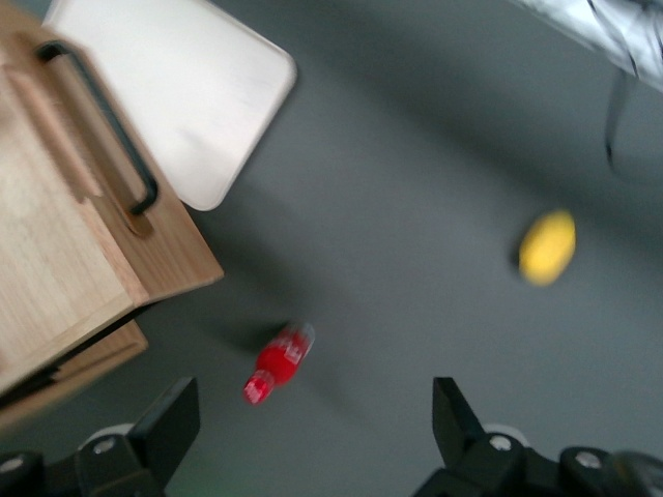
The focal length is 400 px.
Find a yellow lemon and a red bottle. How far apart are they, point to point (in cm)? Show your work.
Yellow lemon: at (549, 243), depth ≈ 51.3 cm
Red bottle: at (280, 359), depth ≈ 50.8 cm
Difference in the image plane ≈ 37.7 cm
Depth difference = 51.3 - 50.8 = 0.5 cm
Distance = √(difference in the image plane² + depth difference²) = √(37.7² + 0.5²) = 37.7 cm
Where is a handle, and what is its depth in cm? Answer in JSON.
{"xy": [54, 49], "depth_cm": 34.6}
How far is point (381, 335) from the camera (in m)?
0.607
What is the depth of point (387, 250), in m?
0.592
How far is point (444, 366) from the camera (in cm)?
59.8
